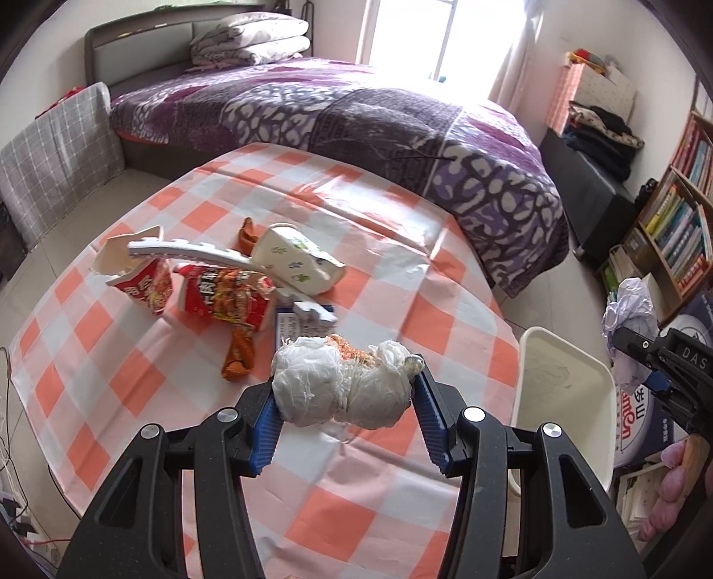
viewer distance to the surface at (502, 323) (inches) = 12.6
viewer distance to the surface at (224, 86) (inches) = 23.7
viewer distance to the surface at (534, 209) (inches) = 15.9
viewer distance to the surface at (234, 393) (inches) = 8.5
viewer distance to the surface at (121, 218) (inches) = 12.7
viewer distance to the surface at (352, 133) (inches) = 18.5
